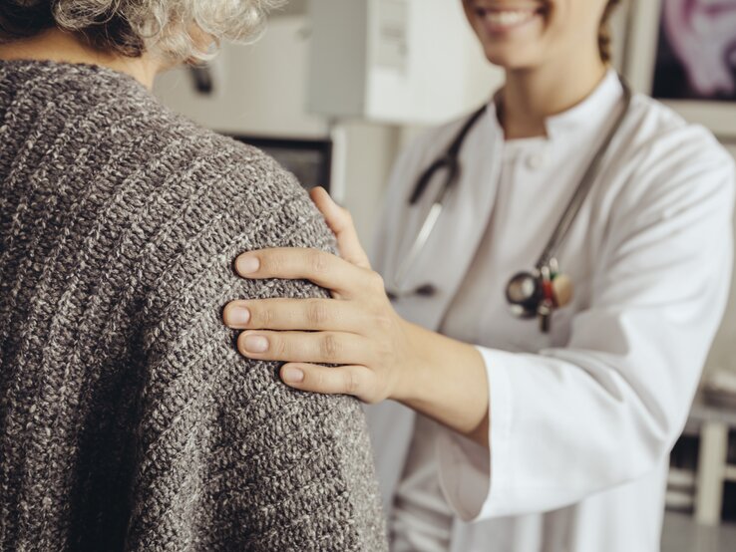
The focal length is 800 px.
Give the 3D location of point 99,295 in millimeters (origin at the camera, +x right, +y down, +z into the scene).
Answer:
(-188, 14, 562)

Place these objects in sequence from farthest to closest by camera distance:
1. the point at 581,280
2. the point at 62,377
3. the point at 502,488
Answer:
the point at 581,280 > the point at 502,488 > the point at 62,377

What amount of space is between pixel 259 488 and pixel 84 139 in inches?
11.2

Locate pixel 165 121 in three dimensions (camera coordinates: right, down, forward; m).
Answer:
(-0.16, -0.12, 0.61)

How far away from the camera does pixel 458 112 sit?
2697 mm

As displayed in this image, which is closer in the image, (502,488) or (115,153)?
(115,153)

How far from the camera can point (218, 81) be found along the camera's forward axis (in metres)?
2.67

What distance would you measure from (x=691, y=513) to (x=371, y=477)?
2304 mm

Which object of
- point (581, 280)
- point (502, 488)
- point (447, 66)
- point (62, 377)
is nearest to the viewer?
point (62, 377)

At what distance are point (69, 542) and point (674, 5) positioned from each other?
8.79ft

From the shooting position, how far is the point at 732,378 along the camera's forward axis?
266 cm

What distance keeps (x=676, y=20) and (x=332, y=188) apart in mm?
1458

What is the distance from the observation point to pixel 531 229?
3.97 feet

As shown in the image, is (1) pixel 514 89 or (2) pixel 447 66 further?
(2) pixel 447 66

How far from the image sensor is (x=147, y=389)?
0.56 m

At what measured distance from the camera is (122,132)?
1.93ft

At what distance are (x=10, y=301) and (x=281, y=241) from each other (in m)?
0.20

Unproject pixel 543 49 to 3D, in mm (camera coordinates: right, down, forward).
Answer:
(260, -337, 1191)

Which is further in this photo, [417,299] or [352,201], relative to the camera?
[352,201]

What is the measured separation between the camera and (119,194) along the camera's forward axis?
565mm

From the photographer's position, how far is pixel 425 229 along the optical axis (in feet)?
4.21

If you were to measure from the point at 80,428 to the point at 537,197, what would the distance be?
0.84m

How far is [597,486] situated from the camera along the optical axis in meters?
0.98
